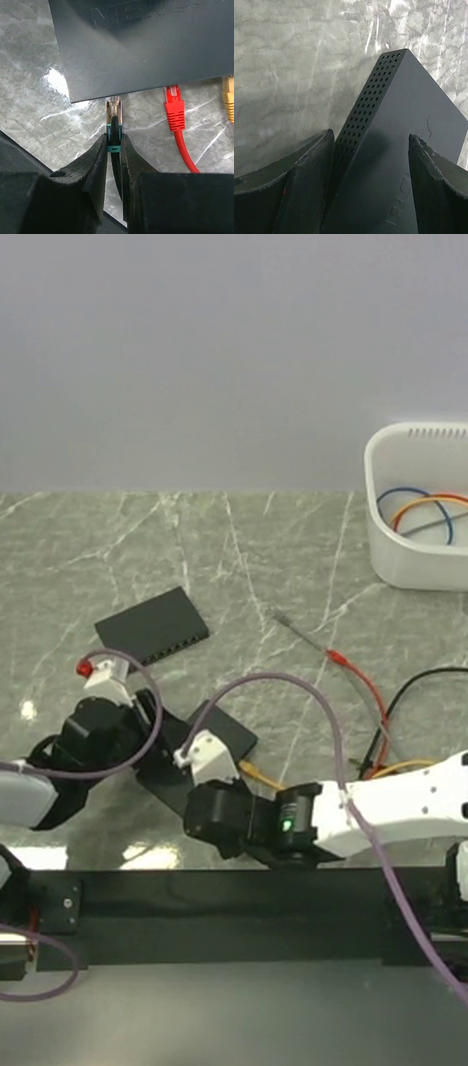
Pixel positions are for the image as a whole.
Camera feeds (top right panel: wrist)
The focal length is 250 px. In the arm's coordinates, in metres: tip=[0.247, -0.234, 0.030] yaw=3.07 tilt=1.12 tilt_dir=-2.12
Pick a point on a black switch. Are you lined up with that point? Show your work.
Black switch: at (400, 146)
Spot straight below the gripper: (369, 139)
Gap right in the image ≈ 0.021 m
Gap up in the image ≈ -0.005 m
Image right, in the arm's axes = (cos(yaw), sin(yaw)) = (cos(3.07), sin(3.07)) = (-0.997, 0.072)
Image up, in the arm's axes = (-sin(yaw), cos(yaw)) = (-0.072, -0.997)
Move = gap right × image right + gap up × image up = 0.021 × (-0.997, 0.072) + (-0.005) × (-0.072, -0.997) = (-0.021, 0.006) m
New position = tip + move = (0.247, -0.234) + (-0.021, 0.006) = (0.226, -0.228) m
Length of the move = √((-0.021)² + 0.006²) = 0.022 m
Lined up (within 0.02 m)? 0.022 ≥ 0.02, so no
